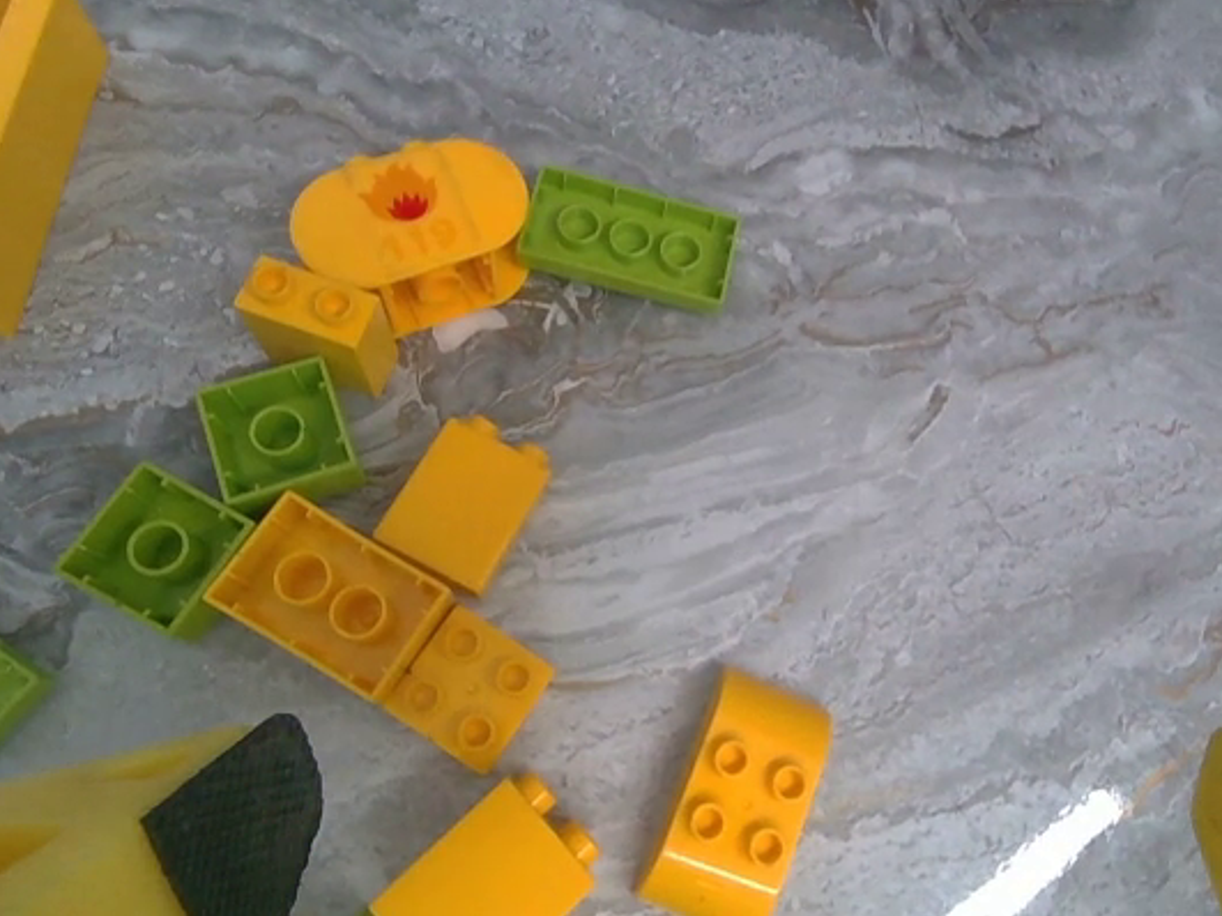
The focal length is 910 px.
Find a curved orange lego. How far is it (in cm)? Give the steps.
Location: (728, 795)
Opposite edges: (684, 784), (802, 829)
Apparent span = sqrt((802 - 684)**2 + (829 - 784)**2) = 126 px
Actual span ~ 3.2 cm
Distance from the camera = focal length * actual span / apparent span = 910 * 3.2 / 126 = 23.1 cm
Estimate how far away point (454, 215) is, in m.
0.246
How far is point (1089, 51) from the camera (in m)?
0.359
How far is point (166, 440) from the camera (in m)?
0.243
